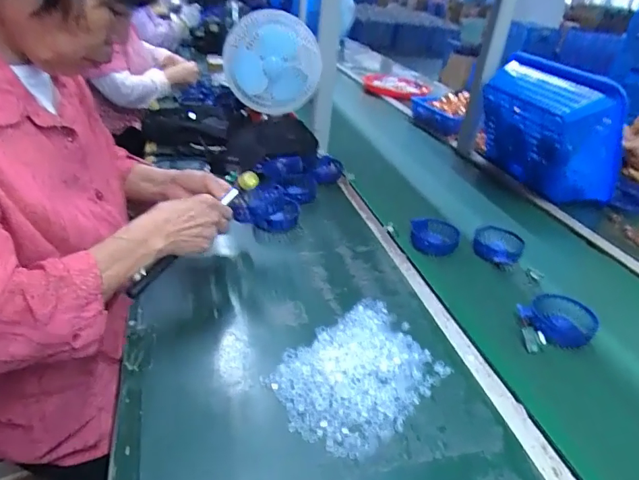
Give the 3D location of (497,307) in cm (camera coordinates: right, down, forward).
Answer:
(29.3, 11.0, 74.8)

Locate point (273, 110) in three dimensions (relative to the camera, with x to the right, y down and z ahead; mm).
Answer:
(-115, -322, 1134)

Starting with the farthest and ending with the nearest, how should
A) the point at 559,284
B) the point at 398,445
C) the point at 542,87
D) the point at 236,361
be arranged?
the point at 542,87
the point at 559,284
the point at 236,361
the point at 398,445

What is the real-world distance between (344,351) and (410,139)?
1.09 m

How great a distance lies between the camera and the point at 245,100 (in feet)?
3.64

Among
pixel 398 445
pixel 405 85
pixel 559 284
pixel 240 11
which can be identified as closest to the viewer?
pixel 398 445

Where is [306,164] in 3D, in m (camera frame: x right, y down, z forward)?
(-0.029, -0.165, 0.998)

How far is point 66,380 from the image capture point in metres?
0.63

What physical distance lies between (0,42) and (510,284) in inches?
30.41

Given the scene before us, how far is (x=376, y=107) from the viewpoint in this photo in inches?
63.29

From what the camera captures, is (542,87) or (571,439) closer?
(571,439)

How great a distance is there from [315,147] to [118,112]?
0.66m

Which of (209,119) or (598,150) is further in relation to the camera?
(209,119)

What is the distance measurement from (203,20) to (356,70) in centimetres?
78.1

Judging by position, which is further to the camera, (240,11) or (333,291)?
(240,11)

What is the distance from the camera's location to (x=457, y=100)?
143.4cm

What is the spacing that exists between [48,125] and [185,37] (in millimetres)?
1633

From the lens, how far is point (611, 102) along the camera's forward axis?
89.5cm

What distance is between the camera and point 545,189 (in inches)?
38.61

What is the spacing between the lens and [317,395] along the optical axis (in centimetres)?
51.6

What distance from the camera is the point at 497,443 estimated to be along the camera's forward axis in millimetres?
483

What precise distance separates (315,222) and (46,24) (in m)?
0.51

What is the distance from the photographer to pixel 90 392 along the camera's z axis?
2.091ft
